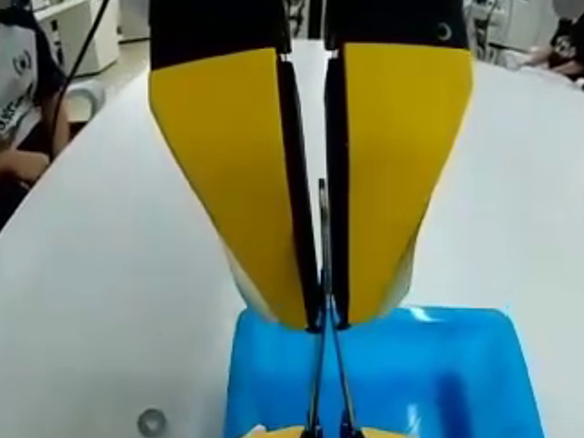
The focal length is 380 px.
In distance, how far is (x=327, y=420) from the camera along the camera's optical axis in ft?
0.54

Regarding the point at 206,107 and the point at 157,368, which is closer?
the point at 206,107

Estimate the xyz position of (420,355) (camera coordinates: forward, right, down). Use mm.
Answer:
(169, 62, 67)

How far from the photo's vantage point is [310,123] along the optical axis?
15.55 inches

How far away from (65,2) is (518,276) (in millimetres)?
3911

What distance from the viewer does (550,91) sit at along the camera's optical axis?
23.27 inches

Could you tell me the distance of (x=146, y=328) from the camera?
205 millimetres

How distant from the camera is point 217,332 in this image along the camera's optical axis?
20.5 centimetres

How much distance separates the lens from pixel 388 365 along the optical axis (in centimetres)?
17.3

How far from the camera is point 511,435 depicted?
11.9 centimetres

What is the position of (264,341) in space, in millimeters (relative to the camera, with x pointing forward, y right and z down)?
(153, -12, 51)

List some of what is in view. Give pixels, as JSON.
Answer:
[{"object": "tweezers", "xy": [345, 390]}]

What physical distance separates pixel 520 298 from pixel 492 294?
0.070ft

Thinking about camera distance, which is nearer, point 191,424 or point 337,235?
point 337,235

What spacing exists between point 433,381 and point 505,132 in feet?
1.19

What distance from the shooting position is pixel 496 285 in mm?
230

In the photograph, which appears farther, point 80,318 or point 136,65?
point 136,65

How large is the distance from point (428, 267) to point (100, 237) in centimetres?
23.9
